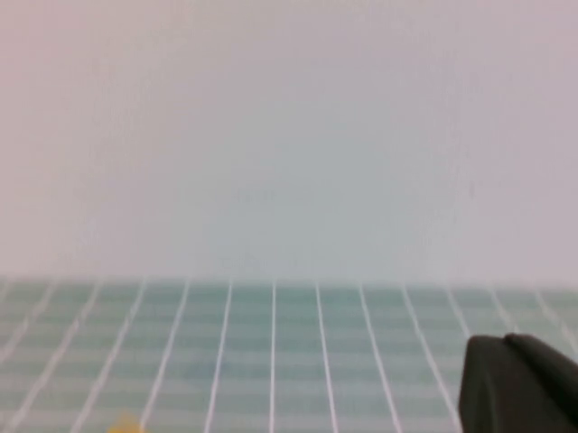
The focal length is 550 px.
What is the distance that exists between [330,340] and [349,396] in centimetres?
7.6

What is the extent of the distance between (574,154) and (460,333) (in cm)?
21.6

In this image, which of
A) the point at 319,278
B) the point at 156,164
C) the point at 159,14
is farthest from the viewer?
the point at 319,278

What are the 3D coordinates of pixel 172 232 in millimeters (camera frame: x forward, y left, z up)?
(583, 121, -4)

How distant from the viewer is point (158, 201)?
0.57 meters

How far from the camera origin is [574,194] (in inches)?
22.54

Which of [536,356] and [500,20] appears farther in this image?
[500,20]

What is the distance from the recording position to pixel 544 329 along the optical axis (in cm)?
53.9

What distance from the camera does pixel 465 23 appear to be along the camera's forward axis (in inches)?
19.75

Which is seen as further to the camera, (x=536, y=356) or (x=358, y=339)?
(x=358, y=339)

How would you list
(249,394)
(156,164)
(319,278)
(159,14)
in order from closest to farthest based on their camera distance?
1. (249,394)
2. (159,14)
3. (156,164)
4. (319,278)

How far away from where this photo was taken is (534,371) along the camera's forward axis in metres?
0.10

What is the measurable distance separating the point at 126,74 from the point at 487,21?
335 mm

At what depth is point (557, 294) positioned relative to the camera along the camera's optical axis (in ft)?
1.97

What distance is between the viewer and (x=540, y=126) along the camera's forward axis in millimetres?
544

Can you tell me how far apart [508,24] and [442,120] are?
101 millimetres

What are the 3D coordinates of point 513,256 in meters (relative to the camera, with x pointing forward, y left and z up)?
(0.600, -0.246, -0.030)

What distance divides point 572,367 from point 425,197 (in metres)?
0.48

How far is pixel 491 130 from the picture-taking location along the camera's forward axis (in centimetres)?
54.4

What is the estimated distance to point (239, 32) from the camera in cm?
50.4

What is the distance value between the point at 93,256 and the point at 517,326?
44.2 cm

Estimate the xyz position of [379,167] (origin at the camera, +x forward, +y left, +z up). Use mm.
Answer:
(557, -94, 63)

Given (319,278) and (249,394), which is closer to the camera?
(249,394)
